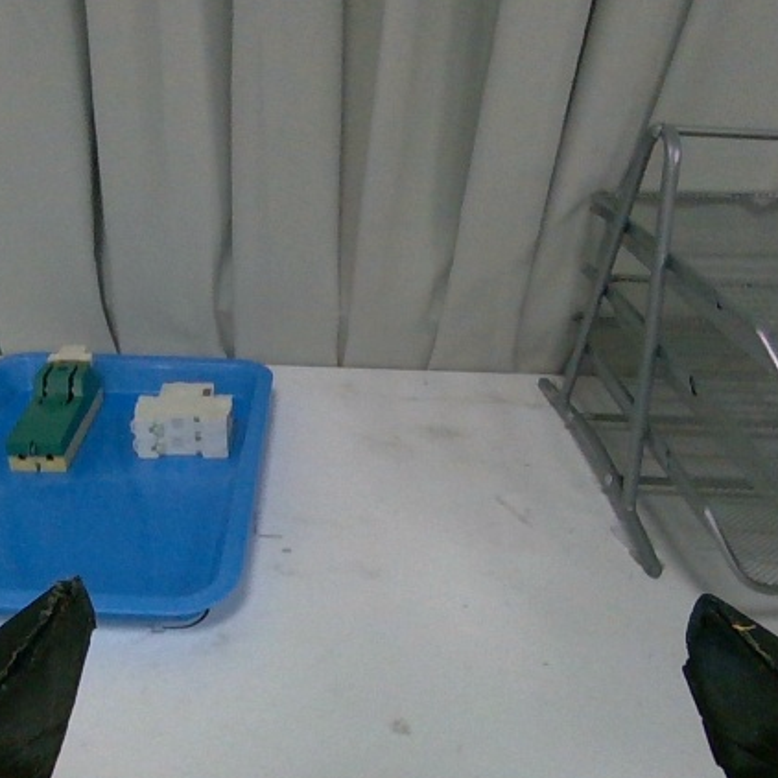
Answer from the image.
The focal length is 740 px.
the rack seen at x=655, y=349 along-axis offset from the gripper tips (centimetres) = 36.4
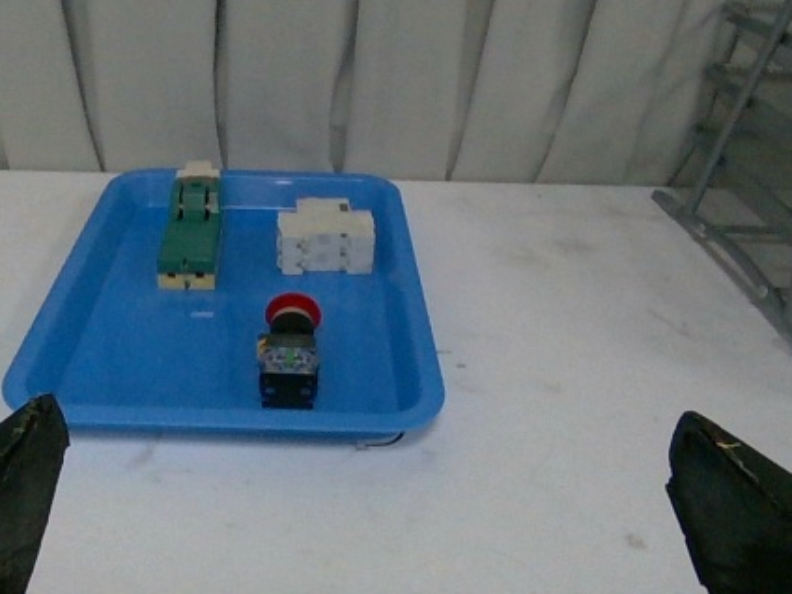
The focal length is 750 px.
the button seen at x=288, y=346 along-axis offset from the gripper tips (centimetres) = 29.7
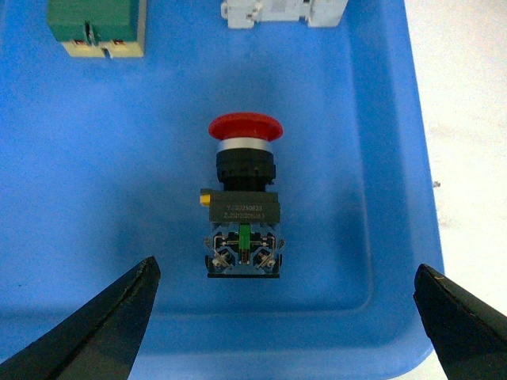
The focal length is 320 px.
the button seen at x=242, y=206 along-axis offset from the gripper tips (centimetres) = 4.3
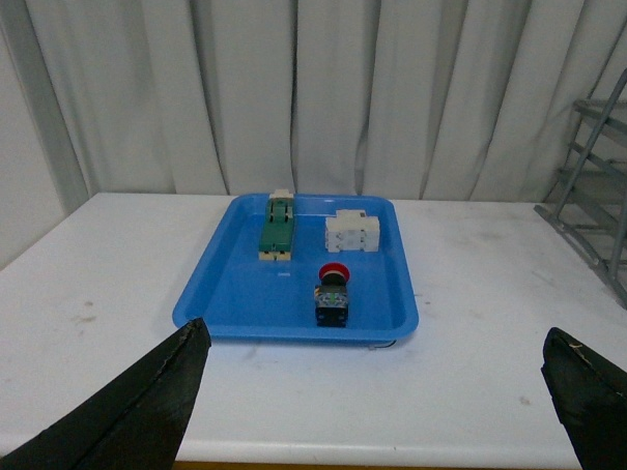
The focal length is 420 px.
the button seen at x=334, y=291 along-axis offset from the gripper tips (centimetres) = 29.7
